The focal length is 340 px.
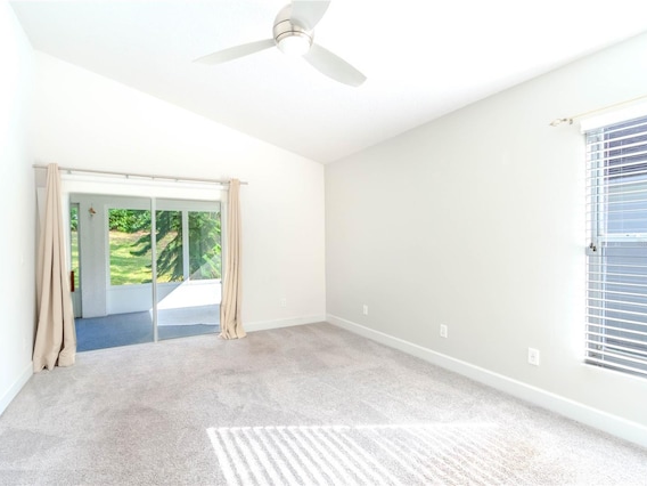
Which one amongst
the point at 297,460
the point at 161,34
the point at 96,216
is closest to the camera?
the point at 297,460

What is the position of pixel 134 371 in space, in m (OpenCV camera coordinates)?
(-1.90, 1.29, 3.32)

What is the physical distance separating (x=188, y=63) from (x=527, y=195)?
3264 mm

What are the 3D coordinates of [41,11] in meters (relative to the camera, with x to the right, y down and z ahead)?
(-2.45, -2.01, 2.83)

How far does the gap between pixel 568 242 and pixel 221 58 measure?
2688 millimetres

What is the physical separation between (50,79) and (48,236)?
1.77 meters

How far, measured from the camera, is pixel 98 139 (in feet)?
12.7

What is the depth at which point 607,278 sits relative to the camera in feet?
7.76

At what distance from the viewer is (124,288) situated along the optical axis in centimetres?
428

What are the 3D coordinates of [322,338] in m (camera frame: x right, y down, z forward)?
(-0.01, 1.27, 4.46)

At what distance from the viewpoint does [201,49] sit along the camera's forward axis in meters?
2.95

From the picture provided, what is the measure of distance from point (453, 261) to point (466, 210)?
51 cm

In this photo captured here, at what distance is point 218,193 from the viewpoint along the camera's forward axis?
458cm

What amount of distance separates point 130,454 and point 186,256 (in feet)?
9.09

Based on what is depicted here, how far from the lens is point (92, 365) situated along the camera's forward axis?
3453mm

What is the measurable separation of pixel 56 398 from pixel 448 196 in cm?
392

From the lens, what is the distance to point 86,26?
294 cm

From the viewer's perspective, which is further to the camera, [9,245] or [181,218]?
[181,218]

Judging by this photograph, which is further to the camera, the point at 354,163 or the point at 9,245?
the point at 354,163

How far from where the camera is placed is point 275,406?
2622 millimetres

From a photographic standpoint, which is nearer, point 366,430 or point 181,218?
point 366,430

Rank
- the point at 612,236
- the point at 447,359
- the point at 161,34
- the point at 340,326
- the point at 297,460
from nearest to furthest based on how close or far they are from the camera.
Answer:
1. the point at 297,460
2. the point at 612,236
3. the point at 161,34
4. the point at 447,359
5. the point at 340,326

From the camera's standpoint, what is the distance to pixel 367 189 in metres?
4.45
